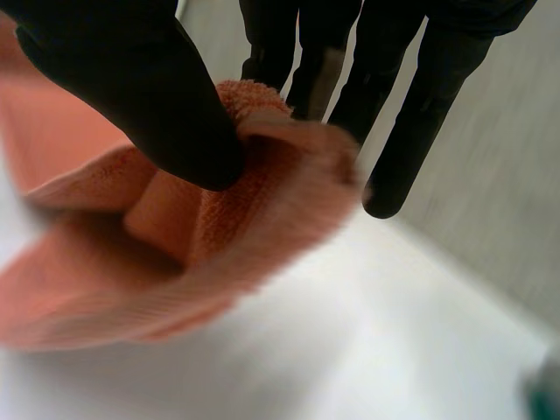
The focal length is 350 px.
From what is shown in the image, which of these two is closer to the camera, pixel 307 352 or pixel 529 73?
pixel 307 352

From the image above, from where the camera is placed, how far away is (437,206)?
63.4 centimetres

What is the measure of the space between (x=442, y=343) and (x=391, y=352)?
8.4 centimetres

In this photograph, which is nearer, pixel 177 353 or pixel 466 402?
pixel 177 353

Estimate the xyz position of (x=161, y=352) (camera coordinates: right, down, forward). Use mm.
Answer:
(-69, 86, 204)

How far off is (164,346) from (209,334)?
0.03 meters

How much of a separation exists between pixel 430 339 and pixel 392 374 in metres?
0.09

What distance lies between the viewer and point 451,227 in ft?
2.06

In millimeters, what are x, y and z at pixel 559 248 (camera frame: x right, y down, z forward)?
(451, 65, 544)

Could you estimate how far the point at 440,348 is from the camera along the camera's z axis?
33.4 centimetres

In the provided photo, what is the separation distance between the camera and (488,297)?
516 mm

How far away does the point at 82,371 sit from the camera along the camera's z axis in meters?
0.18

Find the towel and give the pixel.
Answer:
(220, 235)

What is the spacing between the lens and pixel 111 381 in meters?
0.18

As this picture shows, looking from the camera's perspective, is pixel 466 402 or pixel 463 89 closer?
pixel 466 402

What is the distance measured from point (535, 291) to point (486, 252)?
0.10 m

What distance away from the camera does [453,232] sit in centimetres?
62.5

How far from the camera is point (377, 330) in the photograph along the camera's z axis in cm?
31.2
